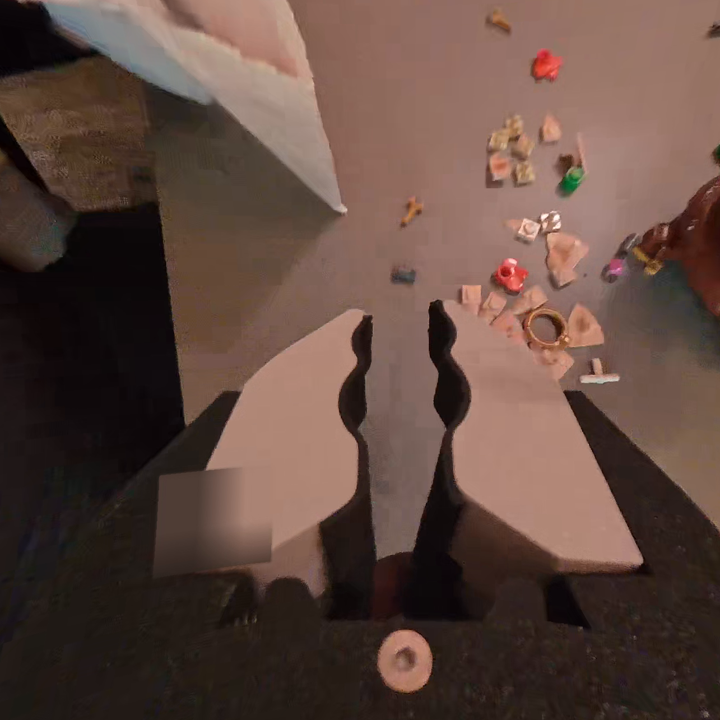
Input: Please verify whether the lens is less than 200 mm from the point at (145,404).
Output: No.
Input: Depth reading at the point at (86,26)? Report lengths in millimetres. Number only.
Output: 156
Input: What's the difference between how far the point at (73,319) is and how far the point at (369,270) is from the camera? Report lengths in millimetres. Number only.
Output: 122
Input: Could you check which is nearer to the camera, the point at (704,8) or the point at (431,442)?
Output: point at (431,442)
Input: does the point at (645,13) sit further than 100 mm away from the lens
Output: Yes.
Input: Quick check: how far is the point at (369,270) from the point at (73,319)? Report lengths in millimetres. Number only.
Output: 225
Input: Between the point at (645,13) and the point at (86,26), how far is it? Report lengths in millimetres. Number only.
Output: 263
